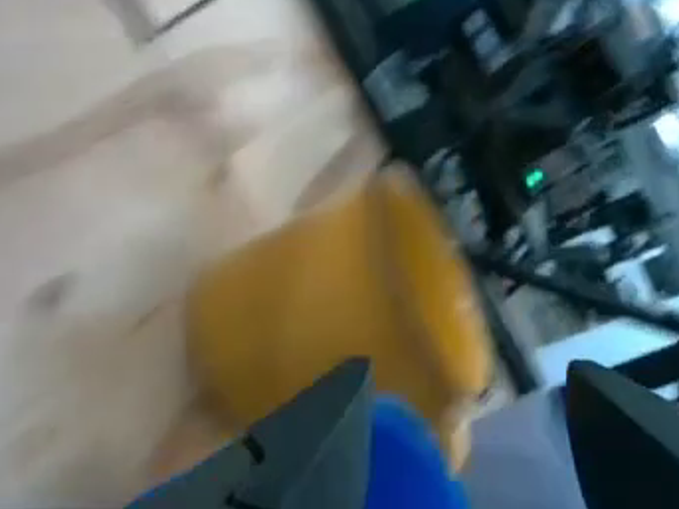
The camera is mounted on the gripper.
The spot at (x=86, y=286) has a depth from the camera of 0.30m.
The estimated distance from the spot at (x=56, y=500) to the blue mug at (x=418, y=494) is 0.15m.
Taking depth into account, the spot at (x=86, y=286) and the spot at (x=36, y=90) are 0.11m apart.
